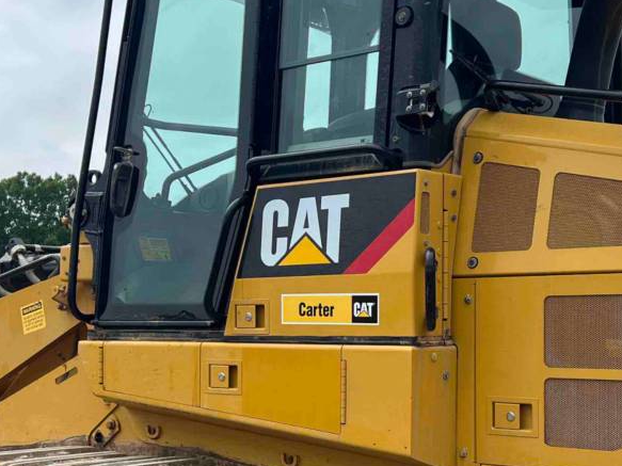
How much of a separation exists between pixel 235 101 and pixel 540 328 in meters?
1.64

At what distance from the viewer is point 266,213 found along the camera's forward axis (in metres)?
4.30

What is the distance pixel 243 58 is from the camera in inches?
178

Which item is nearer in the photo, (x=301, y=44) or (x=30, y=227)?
(x=301, y=44)

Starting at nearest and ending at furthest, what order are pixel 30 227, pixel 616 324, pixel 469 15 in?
1. pixel 616 324
2. pixel 469 15
3. pixel 30 227

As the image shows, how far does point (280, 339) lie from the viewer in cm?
416

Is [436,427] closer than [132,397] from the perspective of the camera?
Yes

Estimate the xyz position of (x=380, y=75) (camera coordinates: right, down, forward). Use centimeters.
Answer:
(26, -59, 405)

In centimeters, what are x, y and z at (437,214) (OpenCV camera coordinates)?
(46, -6, 389)

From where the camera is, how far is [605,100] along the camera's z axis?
4392 millimetres

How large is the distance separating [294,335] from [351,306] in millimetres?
303

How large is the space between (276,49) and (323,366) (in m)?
1.36

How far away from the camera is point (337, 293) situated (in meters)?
3.98

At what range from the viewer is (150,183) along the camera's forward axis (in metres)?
4.83

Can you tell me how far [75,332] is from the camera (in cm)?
542

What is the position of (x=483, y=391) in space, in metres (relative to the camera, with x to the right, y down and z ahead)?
(0.64, 0.59, 3.88)

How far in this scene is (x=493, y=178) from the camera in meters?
3.94

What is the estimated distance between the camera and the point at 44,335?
552 centimetres

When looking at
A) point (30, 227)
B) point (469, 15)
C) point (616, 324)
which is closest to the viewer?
point (616, 324)

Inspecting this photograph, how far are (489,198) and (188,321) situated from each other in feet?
4.56

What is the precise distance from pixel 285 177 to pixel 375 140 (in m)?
0.46

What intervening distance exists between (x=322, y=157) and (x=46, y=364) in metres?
2.25

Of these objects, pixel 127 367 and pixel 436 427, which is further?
pixel 127 367
